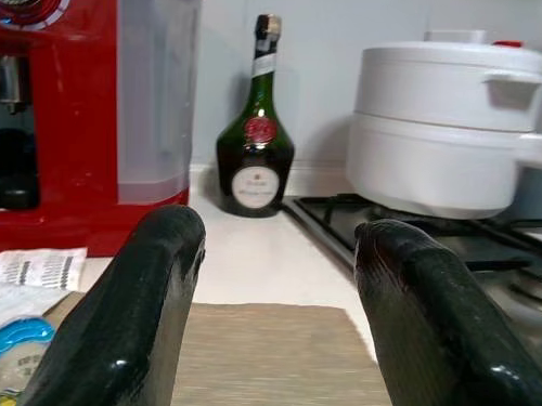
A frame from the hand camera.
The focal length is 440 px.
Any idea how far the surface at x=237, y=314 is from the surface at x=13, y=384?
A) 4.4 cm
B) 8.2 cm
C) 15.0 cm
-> C
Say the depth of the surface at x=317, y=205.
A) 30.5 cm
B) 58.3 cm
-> B
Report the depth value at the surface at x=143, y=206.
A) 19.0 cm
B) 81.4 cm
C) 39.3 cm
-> C
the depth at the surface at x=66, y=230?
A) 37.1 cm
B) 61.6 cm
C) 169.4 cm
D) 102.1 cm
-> A
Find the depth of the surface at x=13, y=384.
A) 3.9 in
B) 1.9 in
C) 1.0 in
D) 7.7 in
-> D
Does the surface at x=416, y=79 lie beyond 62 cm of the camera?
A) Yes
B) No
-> B
